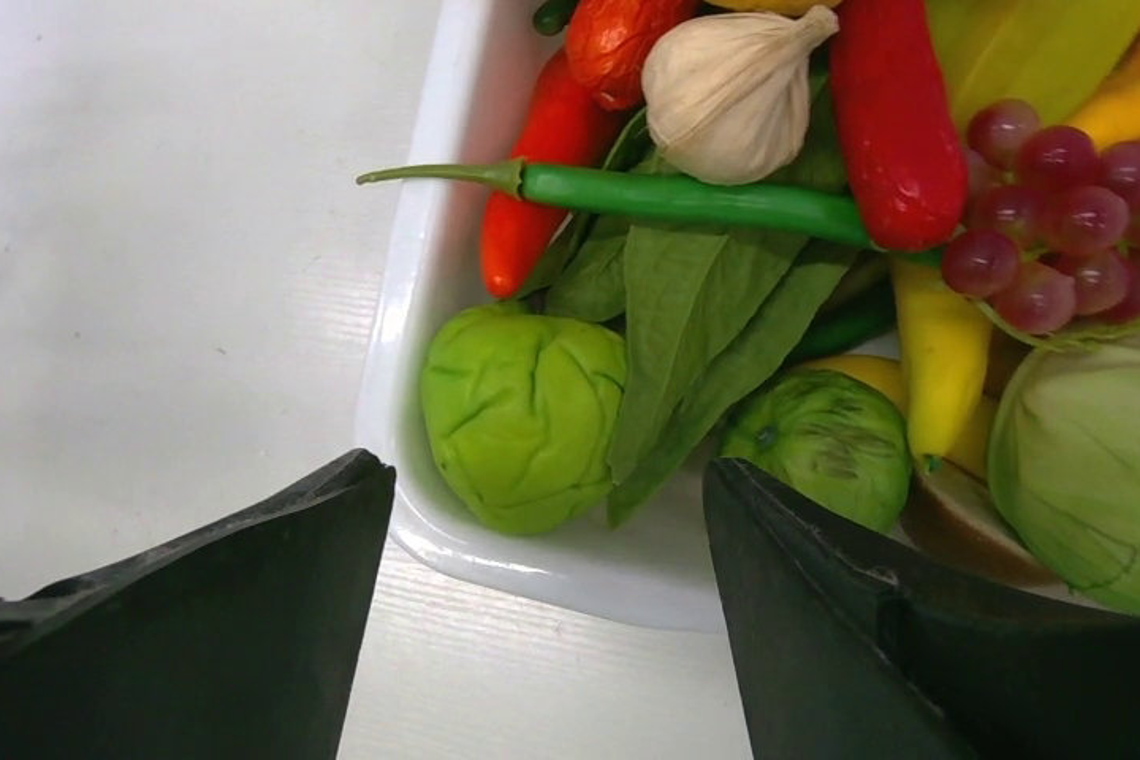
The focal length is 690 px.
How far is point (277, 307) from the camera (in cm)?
36.9
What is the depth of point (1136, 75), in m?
0.216
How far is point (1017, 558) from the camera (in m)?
0.245
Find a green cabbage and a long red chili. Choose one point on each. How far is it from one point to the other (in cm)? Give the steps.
Green cabbage: at (521, 371), depth ≈ 18.3 cm
Long red chili: at (890, 102), depth ≈ 18.7 cm
Offset in the image plane ≈ 12.6 cm
Depth offset = 18.7 − 18.3 = 0.4 cm
Distance = √(offset in the image plane² + depth offset²) = √(12.6² + 0.4²) = 12.6 cm
